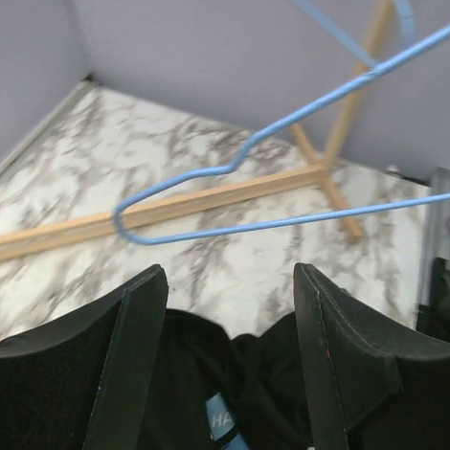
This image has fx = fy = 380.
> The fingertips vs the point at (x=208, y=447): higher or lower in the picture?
higher
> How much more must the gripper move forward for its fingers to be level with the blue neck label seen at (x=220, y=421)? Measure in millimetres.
14 millimetres
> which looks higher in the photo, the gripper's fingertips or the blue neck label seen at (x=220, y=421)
the gripper's fingertips
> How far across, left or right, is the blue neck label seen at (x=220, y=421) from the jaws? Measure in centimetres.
2.2 centimetres to the left
